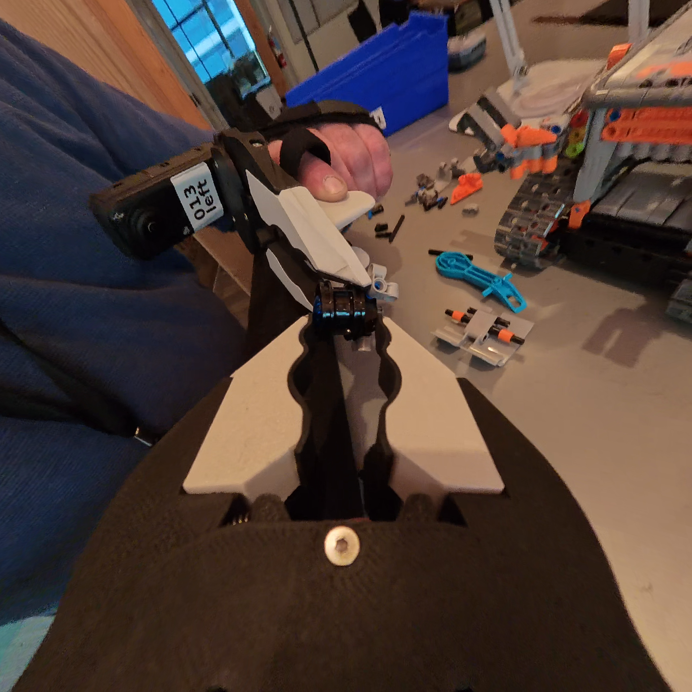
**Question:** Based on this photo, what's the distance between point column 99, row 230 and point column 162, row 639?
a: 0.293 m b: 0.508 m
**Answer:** a

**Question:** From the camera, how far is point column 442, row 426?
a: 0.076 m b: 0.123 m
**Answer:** a

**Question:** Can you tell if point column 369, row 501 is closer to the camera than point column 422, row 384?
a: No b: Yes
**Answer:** a

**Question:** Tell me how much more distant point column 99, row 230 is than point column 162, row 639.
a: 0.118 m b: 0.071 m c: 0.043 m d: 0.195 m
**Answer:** d

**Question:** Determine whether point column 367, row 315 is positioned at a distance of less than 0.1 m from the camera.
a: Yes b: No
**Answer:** b

